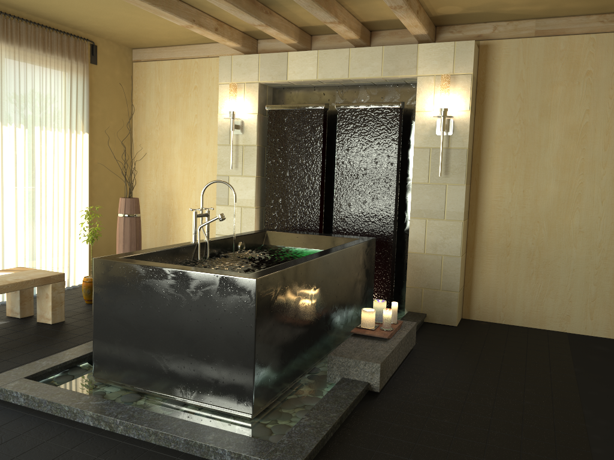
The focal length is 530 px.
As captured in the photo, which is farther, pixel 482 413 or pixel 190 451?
pixel 482 413

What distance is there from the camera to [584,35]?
4367 millimetres

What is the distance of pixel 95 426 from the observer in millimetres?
2609

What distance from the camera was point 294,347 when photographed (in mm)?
3119

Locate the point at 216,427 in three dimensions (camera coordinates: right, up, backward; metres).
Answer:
(-0.42, -0.96, -2.48)

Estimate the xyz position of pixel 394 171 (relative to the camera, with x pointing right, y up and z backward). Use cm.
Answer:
(78, 45, -476)

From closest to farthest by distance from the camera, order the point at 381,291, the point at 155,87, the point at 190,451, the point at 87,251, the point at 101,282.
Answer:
1. the point at 190,451
2. the point at 101,282
3. the point at 381,291
4. the point at 87,251
5. the point at 155,87

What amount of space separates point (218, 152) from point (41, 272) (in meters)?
2.02

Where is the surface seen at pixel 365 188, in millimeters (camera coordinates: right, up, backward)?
(536, 302, -4875)

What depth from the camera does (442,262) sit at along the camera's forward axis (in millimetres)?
4625

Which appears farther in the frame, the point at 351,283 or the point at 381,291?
the point at 381,291

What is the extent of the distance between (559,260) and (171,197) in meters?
4.08

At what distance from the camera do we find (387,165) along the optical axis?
15.7ft

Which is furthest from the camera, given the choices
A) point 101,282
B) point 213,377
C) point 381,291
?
point 381,291

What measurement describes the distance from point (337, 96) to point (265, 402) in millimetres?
3300

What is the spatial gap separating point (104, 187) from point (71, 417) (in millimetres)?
3701

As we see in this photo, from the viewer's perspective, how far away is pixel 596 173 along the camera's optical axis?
173 inches

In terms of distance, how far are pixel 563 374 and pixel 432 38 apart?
9.73 feet

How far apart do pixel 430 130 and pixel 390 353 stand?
2.15 metres

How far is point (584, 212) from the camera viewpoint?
445 cm

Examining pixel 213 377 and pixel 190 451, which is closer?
pixel 190 451

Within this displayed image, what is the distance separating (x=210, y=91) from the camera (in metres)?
5.82

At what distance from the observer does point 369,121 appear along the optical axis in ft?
15.8
